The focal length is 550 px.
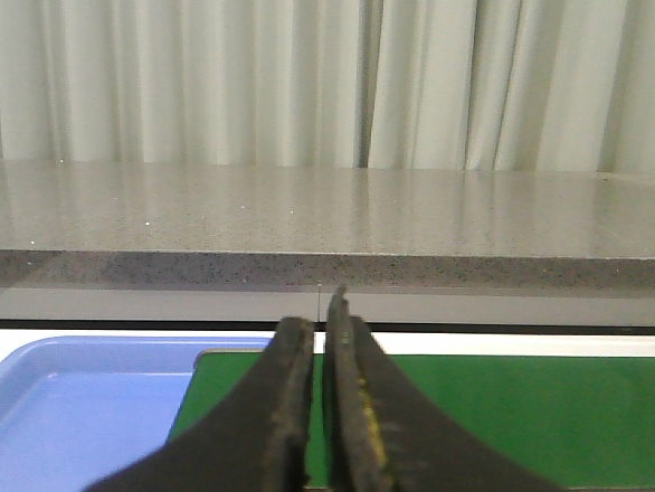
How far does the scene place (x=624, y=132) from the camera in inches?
47.61

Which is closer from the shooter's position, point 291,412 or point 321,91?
point 291,412

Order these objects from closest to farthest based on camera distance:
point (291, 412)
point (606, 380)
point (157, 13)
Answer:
point (291, 412) → point (606, 380) → point (157, 13)

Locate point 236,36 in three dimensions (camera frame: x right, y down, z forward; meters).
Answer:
(-0.181, -0.416, 1.076)

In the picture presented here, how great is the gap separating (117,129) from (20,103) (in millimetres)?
193

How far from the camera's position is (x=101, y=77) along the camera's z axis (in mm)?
1089

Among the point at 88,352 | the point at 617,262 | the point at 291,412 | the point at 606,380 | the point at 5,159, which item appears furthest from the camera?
the point at 5,159

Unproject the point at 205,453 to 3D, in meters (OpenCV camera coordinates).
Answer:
(-0.014, 0.024, 0.066)

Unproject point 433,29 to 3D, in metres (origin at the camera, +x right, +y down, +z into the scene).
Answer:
(0.212, -0.434, 1.089)

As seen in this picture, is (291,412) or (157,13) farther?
(157,13)

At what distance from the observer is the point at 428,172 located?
114.9cm

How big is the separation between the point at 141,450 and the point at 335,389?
39.2 centimetres

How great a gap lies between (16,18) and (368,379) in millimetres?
1224

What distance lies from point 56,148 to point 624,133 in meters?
1.22

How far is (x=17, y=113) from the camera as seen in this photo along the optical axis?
1.11 metres

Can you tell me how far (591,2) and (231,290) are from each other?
0.96 m

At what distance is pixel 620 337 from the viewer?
638 millimetres

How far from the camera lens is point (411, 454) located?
67mm

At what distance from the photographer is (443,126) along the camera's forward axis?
115.6 cm

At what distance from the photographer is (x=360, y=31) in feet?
3.58

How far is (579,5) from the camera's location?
1.10m

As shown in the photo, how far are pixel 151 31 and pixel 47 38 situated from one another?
0.20m

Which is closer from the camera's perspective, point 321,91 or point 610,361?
point 610,361
